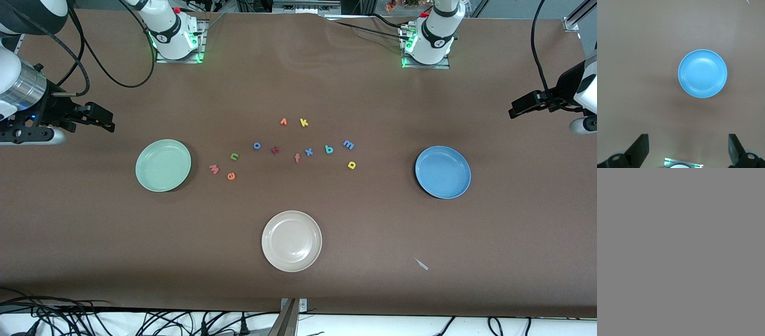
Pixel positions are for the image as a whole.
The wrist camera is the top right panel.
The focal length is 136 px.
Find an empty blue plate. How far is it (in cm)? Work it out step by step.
Pixel: (702, 73)
Endpoints: (678, 73), (727, 73)
Size in the image = 727 - 678 = 49 px
True size ~ 19.8 cm
Depth = focal length * true size / size in the image = 136 * 19.8 / 49 = 55.0 cm
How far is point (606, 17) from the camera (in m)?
0.52
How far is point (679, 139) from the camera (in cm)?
64.4
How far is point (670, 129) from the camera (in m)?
0.63
